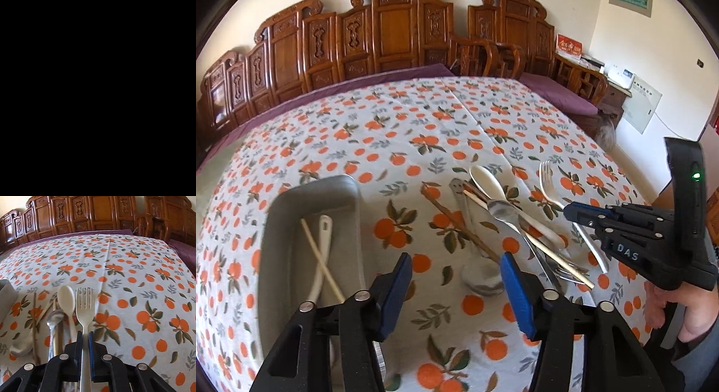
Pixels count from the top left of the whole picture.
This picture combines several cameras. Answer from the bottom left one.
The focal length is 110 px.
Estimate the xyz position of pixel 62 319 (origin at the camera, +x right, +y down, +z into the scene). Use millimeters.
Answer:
(-60, 43, 179)

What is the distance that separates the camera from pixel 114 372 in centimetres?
5.8

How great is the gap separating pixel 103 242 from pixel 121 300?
341mm

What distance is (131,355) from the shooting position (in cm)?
13.7

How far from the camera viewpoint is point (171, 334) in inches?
6.00

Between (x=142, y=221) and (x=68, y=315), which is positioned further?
(x=142, y=221)

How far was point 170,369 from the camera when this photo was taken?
0.111m

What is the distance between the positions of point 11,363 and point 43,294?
0.554 feet

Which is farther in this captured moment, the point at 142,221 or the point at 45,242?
the point at 142,221

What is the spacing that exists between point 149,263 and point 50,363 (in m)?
0.343

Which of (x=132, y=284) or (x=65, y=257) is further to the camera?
(x=65, y=257)

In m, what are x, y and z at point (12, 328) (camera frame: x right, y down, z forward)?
(-0.175, 0.067, 0.174)

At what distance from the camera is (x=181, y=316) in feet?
0.569

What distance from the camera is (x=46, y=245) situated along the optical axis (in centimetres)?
53.6

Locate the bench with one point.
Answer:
[194,258]

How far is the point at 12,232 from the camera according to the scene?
1164mm

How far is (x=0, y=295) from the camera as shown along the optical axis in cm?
18.3

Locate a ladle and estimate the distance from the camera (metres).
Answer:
[21, 348], 0.138 metres

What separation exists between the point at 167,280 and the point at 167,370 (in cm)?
21.2
